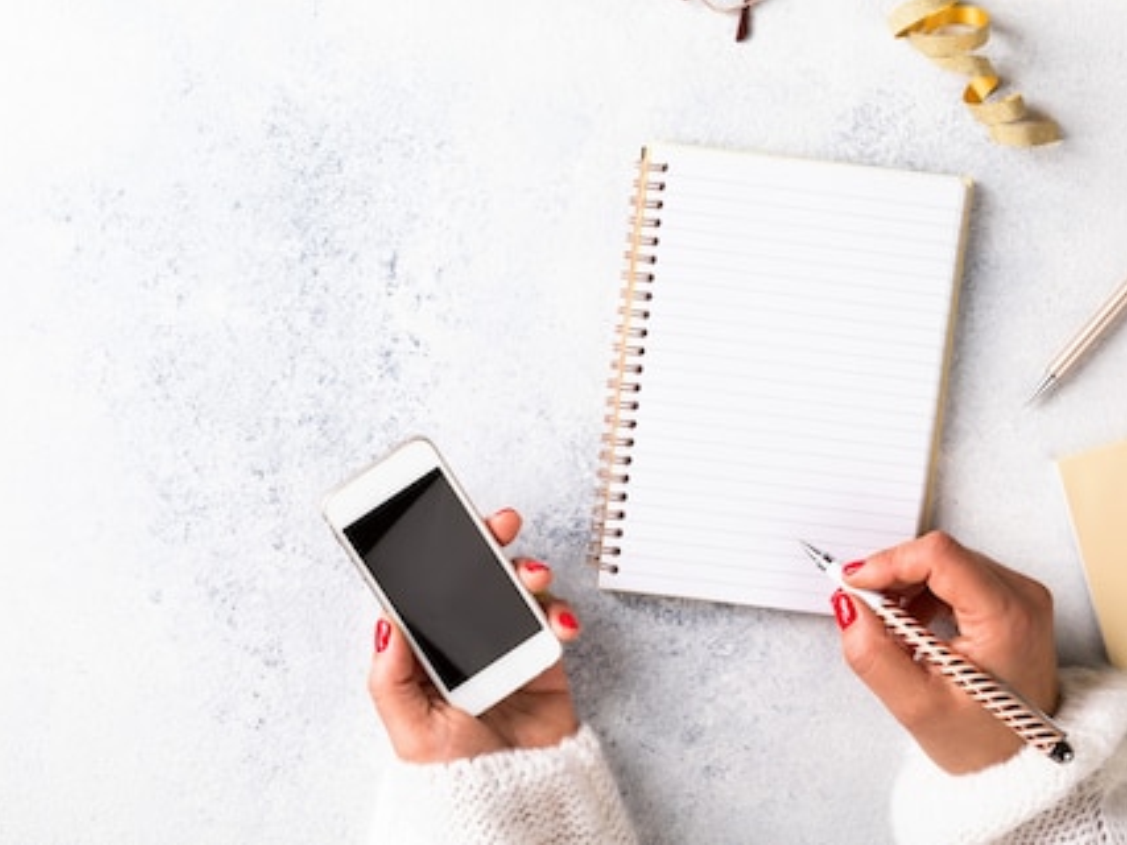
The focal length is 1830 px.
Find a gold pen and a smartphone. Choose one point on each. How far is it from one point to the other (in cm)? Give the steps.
Gold pen: pixel (956, 669), depth: about 79.5 cm
Smartphone: pixel (442, 576), depth: about 83.9 cm
Gap in the image plane: about 22.7 cm
Depth gap = 83.9 - 79.5 = 4.4 cm
Total distance = sqrt(gap in the image plane^2 + depth gap^2) = sqrt(22.7^2 + 4.4^2) = 23.1 cm
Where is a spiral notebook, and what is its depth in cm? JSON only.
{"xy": [772, 373], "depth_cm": 86.6}
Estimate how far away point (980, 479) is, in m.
0.874
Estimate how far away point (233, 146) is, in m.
0.874
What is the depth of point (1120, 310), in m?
0.858
